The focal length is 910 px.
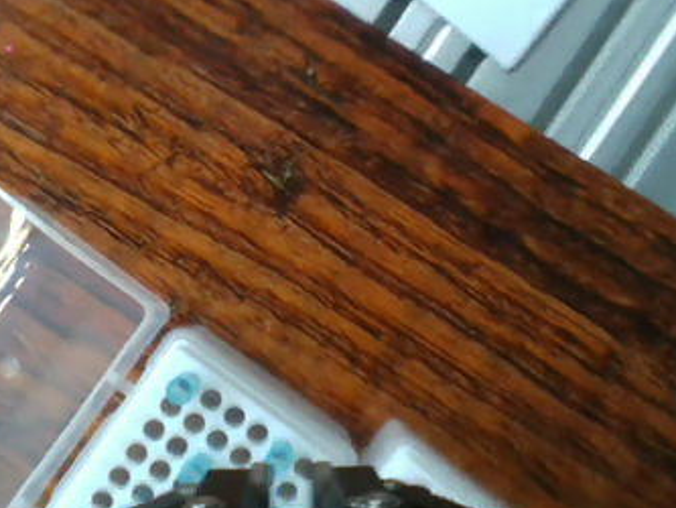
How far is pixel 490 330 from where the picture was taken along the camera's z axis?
0.436m

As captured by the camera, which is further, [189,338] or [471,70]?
[471,70]

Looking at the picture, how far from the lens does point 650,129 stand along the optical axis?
17.12 inches

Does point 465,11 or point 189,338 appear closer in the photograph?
point 189,338

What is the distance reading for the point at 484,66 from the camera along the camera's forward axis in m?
0.432

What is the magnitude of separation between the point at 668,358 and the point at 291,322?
0.178 metres

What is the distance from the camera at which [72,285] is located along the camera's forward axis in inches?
16.72

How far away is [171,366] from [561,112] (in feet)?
0.703

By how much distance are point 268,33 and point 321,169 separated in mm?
69

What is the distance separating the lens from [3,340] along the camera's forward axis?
1.391 ft

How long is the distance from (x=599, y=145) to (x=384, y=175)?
4.01 inches

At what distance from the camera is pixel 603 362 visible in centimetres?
43.8

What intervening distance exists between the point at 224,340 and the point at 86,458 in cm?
8.1

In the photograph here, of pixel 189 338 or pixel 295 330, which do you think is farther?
pixel 295 330

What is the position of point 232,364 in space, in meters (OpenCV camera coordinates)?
(-0.045, 0.047, 0.391)

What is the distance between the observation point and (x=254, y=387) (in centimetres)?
38.5

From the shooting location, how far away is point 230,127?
0.430 metres

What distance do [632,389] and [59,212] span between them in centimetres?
28.2

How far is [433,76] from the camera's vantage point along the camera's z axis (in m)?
0.432

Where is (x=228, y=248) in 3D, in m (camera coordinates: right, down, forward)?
(-0.052, -0.002, 0.432)

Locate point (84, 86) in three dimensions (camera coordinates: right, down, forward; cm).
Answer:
(-12.0, -7.9, 42.7)
